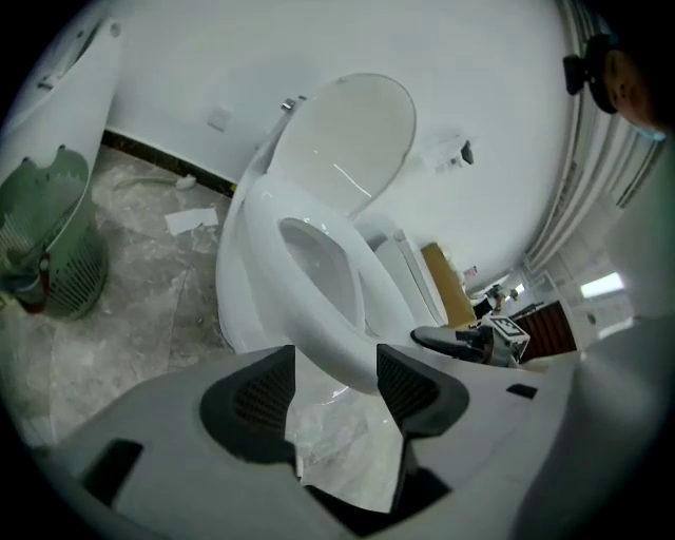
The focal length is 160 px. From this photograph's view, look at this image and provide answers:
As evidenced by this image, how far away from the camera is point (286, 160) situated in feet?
1.16

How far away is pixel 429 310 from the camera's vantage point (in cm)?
79.0

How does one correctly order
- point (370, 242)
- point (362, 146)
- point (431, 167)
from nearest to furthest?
point (362, 146)
point (431, 167)
point (370, 242)

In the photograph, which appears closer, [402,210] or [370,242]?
[402,210]

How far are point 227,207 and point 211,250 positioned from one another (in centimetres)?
29.0

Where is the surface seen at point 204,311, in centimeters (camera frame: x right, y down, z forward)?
(-45.1, 15.0, 43.3)

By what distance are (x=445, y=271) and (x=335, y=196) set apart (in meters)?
1.29

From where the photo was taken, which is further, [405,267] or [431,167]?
[405,267]

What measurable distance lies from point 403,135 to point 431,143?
0.50 meters

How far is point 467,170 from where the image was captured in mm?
801

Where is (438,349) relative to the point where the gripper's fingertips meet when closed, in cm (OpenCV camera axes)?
(13.2, 6.2, 7.6)

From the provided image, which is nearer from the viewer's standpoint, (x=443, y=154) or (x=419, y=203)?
(x=443, y=154)

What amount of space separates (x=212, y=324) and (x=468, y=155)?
1.45 metres

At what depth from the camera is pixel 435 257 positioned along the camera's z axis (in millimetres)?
1378

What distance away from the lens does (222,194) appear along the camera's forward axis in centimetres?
70.2

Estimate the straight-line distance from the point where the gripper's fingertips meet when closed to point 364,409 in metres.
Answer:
0.84

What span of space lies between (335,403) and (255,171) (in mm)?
887

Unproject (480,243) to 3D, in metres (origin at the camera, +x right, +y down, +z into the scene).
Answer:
(1.869, -0.318, 1.661)

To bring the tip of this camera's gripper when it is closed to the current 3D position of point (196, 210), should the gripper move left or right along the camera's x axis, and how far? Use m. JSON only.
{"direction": "left", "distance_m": 0.650}

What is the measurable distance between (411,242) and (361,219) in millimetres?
411

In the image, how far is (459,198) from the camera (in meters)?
1.01

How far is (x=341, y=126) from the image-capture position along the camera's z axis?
12.97 inches

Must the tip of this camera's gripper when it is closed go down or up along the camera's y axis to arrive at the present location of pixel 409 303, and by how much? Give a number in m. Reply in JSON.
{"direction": "down", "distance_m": 0.156}

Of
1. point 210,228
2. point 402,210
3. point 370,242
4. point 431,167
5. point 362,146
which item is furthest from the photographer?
point 370,242

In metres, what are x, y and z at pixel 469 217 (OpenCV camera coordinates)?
(1.255, -0.472, 1.221)

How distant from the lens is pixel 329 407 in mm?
531

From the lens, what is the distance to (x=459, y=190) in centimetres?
94.6
